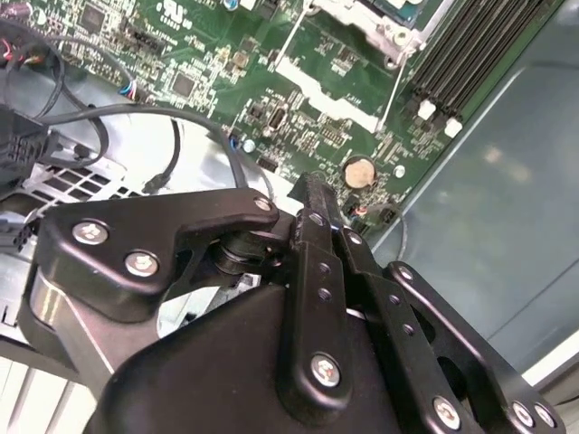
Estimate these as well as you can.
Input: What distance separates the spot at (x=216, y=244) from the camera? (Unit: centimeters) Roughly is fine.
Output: 11 centimeters
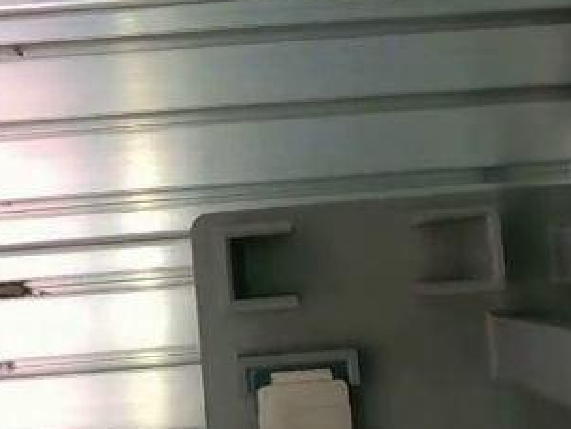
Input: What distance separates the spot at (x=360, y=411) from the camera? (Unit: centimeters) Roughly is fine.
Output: 36 centimeters
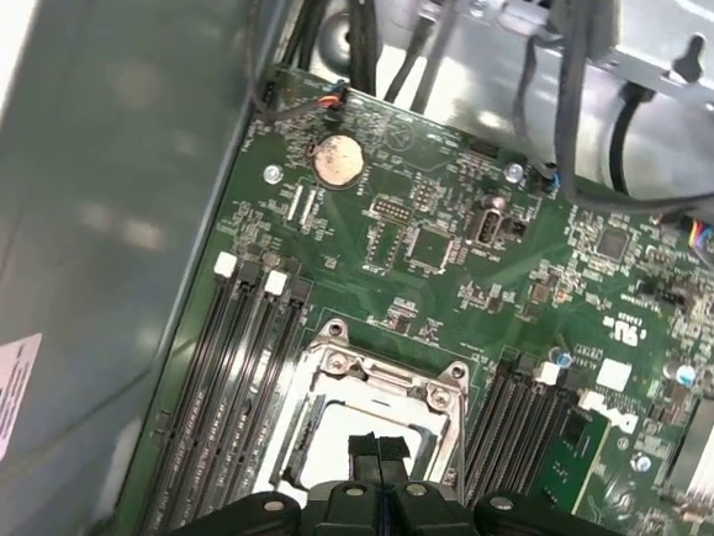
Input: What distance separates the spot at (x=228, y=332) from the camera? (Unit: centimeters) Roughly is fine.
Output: 20 centimeters
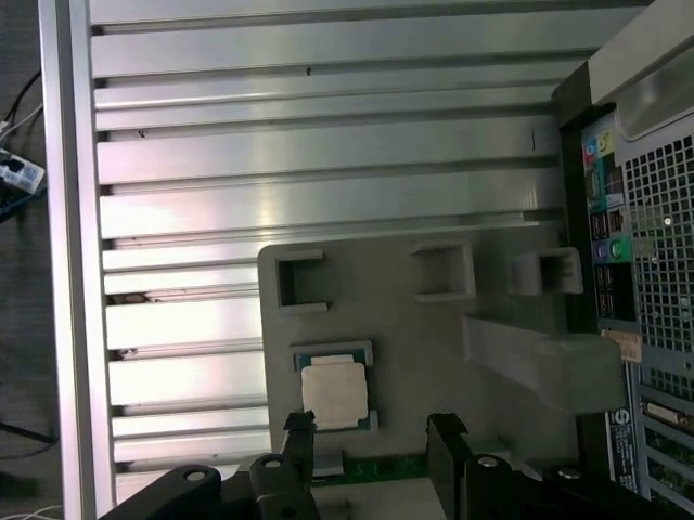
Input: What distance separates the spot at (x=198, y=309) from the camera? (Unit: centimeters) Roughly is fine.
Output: 31 centimeters
